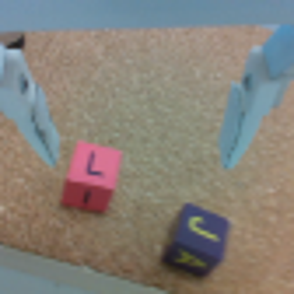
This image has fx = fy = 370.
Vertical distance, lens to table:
25.5 centimeters
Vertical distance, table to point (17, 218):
0.0 centimeters
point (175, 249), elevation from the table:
2.4 centimeters
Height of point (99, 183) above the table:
3.4 centimeters
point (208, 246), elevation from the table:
3.4 centimeters
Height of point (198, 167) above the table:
0.0 centimeters
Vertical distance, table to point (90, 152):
3.4 centimeters
